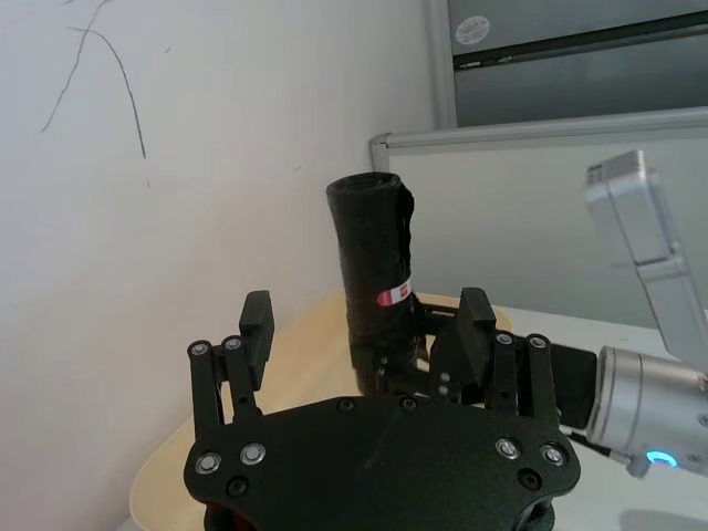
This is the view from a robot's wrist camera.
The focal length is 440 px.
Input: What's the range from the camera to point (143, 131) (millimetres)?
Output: 412
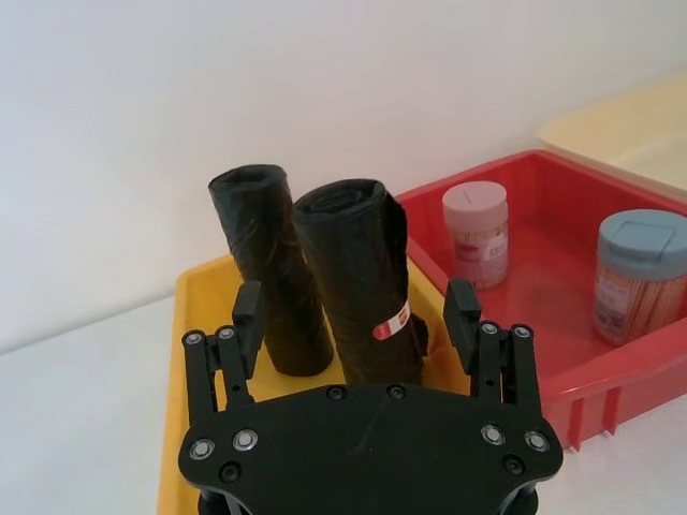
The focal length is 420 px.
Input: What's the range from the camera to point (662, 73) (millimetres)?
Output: 552
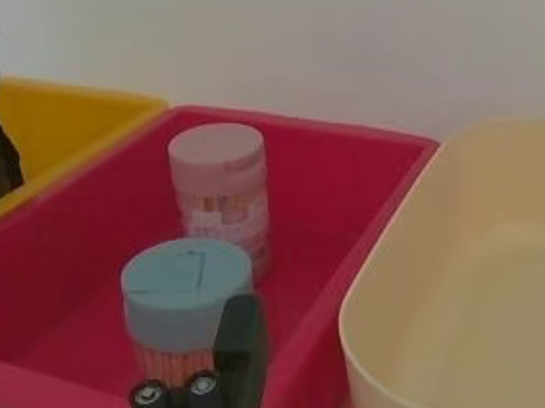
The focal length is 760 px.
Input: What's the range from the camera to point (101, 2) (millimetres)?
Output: 598
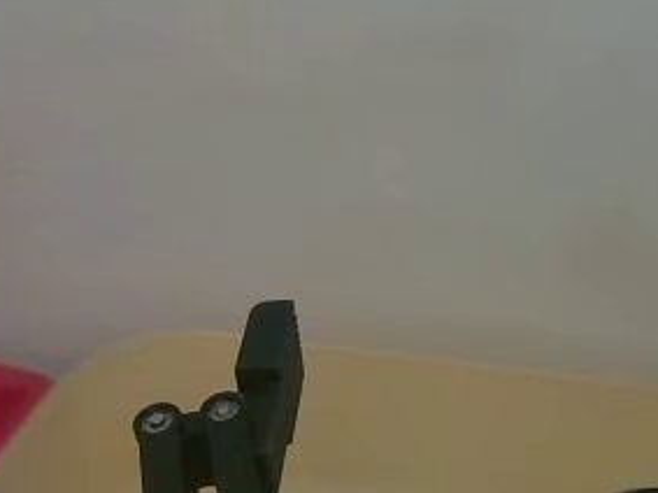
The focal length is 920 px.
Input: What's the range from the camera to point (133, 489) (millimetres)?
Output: 415
